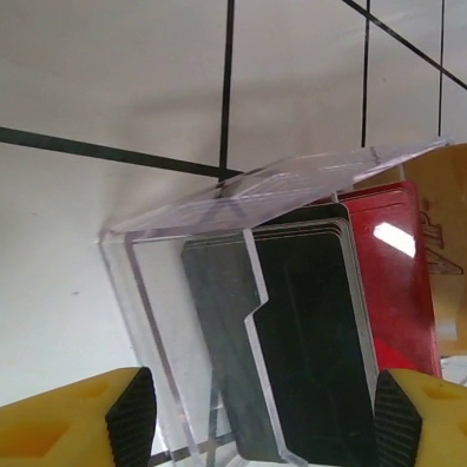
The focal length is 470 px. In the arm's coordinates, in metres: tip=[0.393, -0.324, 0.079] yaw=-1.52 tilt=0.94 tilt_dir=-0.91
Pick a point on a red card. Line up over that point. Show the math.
Red card: at (385, 214)
Going straight down, the gripper lands at: (92, 337)
Gap right in the image ≈ 0.072 m
Gap up in the image ≈ 0.037 m
Image right, in the arm's axes = (cos(yaw), sin(yaw)) = (cos(-1.52), sin(-1.52)) = (0.051, -0.999)
Image up, in the arm's axes = (-sin(yaw), cos(yaw)) = (0.999, 0.051)
Move = gap right × image right + gap up × image up = 0.072 × (0.051, -0.999) + 0.037 × (0.999, 0.051) = (0.041, -0.070) m
New position = tip + move = (0.393, -0.324) + (0.041, -0.070) = (0.434, -0.394) m
Length of the move = √(0.041² + (-0.070)²) = 0.081 m
Already lined up (within 0.02 m)? 0.081 ≥ 0.02, so no
